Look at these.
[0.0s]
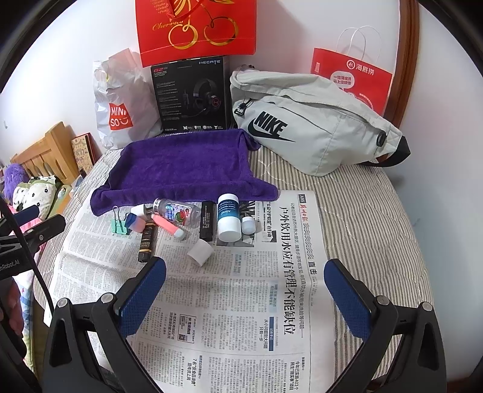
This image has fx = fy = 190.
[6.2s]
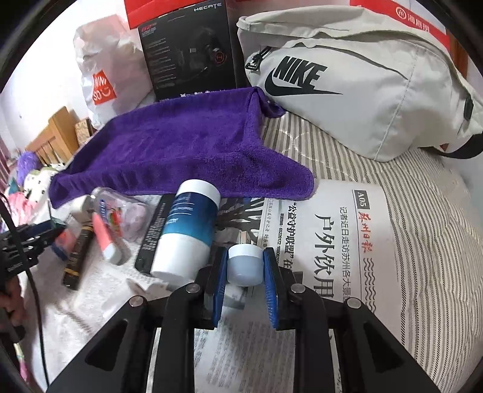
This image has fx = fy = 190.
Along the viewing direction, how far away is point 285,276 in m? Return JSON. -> {"value_m": 0.087}
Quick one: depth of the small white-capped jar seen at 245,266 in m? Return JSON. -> {"value_m": 0.104}
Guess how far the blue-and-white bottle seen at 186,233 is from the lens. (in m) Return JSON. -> {"value_m": 0.109}
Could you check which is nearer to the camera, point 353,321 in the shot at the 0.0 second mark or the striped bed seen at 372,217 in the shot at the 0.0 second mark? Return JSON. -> {"value": "point 353,321 in the shot at the 0.0 second mark"}
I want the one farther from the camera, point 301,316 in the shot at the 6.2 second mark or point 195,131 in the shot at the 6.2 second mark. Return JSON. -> {"value": "point 195,131 in the shot at the 6.2 second mark"}
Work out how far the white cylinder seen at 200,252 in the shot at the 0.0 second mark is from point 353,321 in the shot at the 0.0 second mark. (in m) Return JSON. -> {"value_m": 0.223}
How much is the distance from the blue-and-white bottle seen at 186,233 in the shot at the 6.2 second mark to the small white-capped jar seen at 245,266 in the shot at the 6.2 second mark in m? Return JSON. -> {"value_m": 0.040}
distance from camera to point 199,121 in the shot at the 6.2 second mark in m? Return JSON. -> {"value_m": 0.275}
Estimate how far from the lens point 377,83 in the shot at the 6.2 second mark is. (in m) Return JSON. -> {"value_m": 0.123}
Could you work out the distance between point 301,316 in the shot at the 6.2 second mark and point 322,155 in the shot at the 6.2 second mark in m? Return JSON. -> {"value_m": 0.187}
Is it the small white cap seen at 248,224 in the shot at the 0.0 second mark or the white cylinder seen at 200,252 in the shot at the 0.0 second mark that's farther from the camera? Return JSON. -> {"value": "small white cap"}
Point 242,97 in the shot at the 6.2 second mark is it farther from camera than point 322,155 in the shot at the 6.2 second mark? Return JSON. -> {"value": true}
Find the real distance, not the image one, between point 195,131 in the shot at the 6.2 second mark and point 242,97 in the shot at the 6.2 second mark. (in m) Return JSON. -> {"value_m": 0.101}
